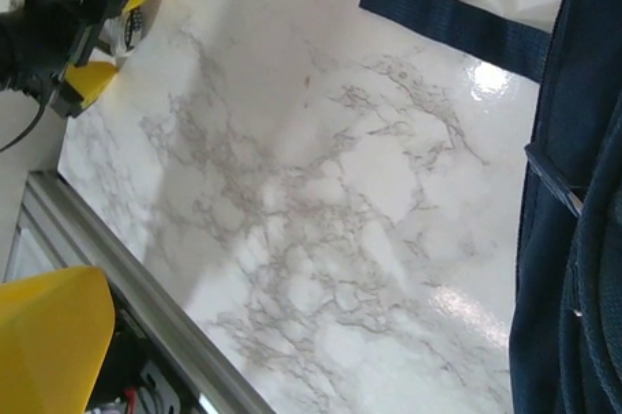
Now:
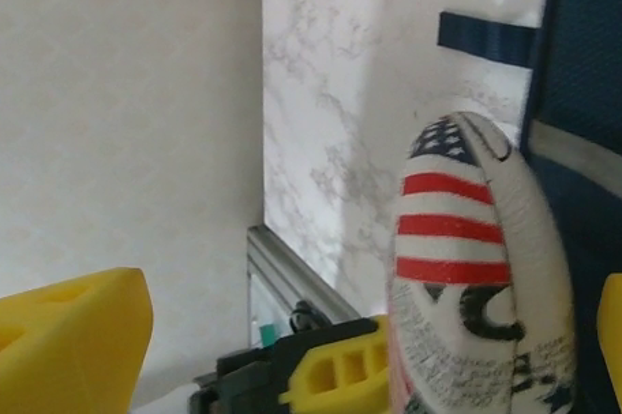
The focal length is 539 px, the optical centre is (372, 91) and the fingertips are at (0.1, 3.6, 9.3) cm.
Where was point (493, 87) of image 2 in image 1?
[420, 70]
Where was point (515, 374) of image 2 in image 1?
out of view
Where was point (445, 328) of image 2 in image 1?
out of view
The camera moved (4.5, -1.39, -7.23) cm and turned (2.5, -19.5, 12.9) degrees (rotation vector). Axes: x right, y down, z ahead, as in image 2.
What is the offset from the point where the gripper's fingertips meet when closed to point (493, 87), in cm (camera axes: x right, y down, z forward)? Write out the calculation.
In image 1: (420, 70)
Lens distortion: small
Without the rotation = (420, 70) rotated by (-2.5, 19.5, -12.9) degrees = (613, 60)
Shift in x = 613 - 493 = 120 px
Pixels from centre = 613 - 372 = 241 px
Depth = (focal length * move right - pixels from centre * move ahead) / shift = (539 * 4.5 - 241 * (-7.23)) / 120 = (2425.5 - (-1742.43)) / 120 = 4167.93 / 120 = 34.7 cm
Right of the camera = (x - centre x) * depth / focal length = (493 - 372) * 34.7 / 539 = 7.8 cm
Down from the camera = (y - centre y) * depth / focal length = (87 - 91) * 34.7 / 539 = -0.3 cm
From the fingertips = (right, down, depth) - fingertips = (7.8, -0.3, 34.7) - (0.1, 3.6, 9.3) = (7.7, -3.9, 25.4) cm
Would the fingertips close on that exact spot? no
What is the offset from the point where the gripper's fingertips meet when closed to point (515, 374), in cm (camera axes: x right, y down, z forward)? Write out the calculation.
In image 1: out of view, so can't triangulate
Depth by eye: about 8.8 cm
Right of the camera = (x - centre x) * depth / focal length = (515 - 372) * 8.8 / 539 = 2.3 cm
Down from the camera = (y - centre y) * depth / focal length = (374 - 91) * 8.8 / 539 = 4.6 cm
From the fingertips = (right, down, depth) - fingertips = (2.3, 4.6, 8.8) - (0.1, 3.6, 9.3) = (2.2, 1.0, -0.5) cm
Would the fingertips close on that exact spot? maybe
